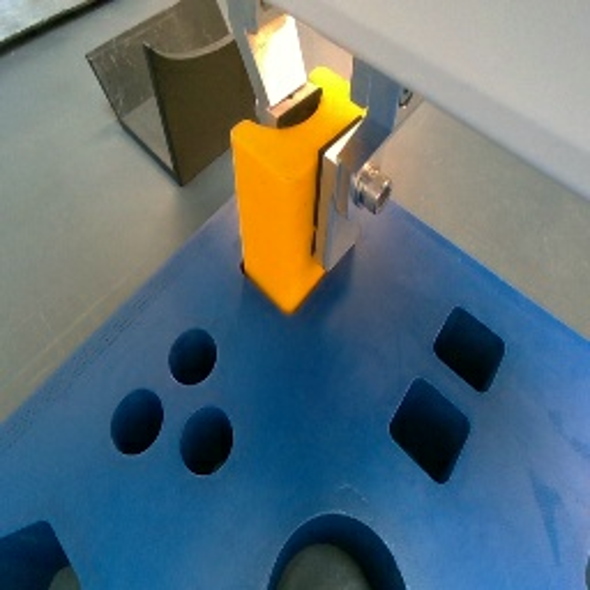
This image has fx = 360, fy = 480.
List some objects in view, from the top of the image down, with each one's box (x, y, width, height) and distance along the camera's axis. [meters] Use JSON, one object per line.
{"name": "dark gray bracket", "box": [88, 0, 168, 184], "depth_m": 0.215}
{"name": "blue board with holes", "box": [0, 203, 590, 387], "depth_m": 0.153}

